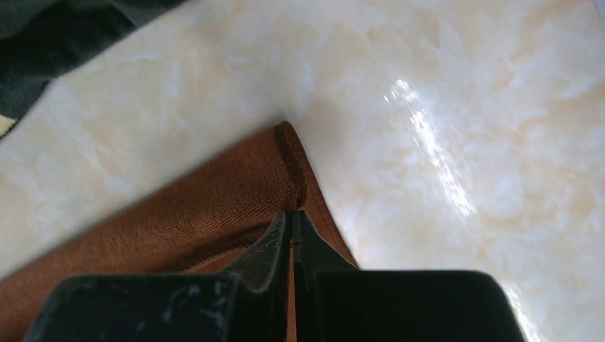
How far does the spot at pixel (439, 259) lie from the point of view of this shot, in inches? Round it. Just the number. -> 8
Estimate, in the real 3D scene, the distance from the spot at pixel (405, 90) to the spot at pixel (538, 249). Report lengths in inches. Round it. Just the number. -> 5
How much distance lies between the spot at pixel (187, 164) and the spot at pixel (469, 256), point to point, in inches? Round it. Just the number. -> 8
